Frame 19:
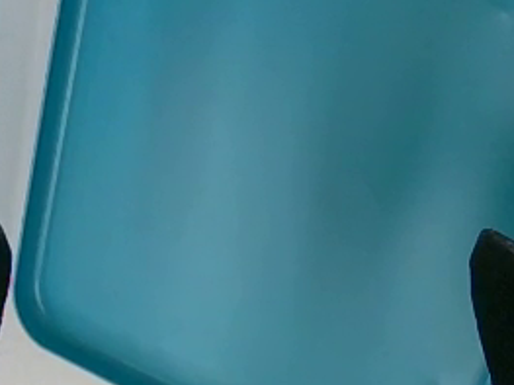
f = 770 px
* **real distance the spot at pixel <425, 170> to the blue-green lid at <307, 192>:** 0.041 metres.
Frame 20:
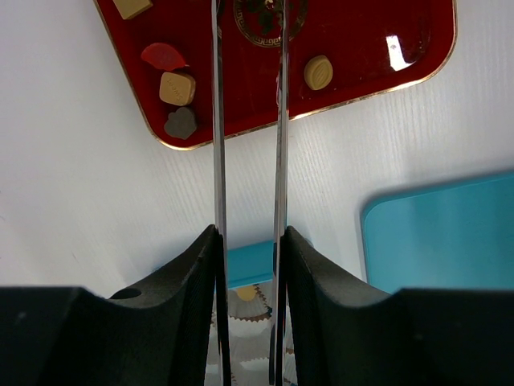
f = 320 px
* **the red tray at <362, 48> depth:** 0.241 metres.
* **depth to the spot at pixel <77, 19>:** 0.245 metres.
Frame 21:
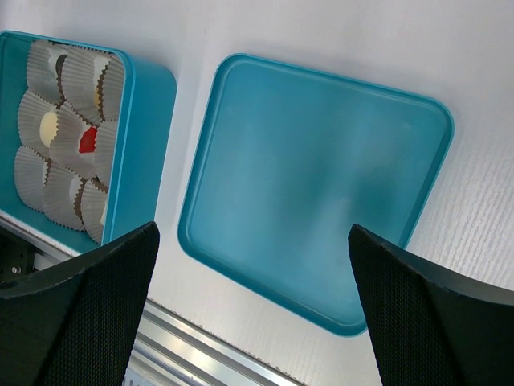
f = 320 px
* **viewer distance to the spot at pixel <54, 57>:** 0.330 metres.
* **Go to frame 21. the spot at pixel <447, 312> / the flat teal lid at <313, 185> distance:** 0.181 metres.
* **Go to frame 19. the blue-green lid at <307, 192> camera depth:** 0.264 metres.
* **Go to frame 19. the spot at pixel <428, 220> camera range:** 0.247 metres.
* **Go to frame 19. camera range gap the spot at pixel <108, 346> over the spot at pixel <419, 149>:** 0.063 metres.
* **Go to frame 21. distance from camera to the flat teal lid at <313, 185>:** 0.250 metres.
